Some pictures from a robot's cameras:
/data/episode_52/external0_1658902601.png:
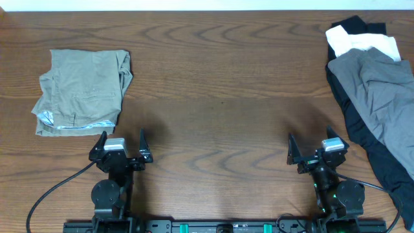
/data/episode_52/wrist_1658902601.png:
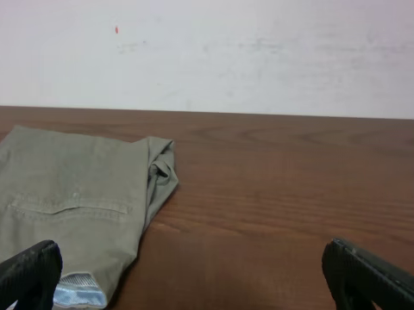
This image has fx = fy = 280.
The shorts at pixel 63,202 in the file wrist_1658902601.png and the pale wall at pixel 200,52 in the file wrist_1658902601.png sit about 38 centimeters from each other.
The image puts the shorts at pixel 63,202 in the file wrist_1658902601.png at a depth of 31 centimeters.
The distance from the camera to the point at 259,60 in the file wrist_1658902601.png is 55 centimeters.
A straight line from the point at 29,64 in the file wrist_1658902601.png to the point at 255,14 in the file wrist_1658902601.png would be 47 centimeters long.
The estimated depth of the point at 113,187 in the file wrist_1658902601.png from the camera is 33 centimeters.
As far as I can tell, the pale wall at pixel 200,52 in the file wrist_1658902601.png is 55 centimeters from the camera.
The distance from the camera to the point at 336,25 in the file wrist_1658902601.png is 52 centimeters.
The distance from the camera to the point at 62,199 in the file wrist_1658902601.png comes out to 31 centimeters.
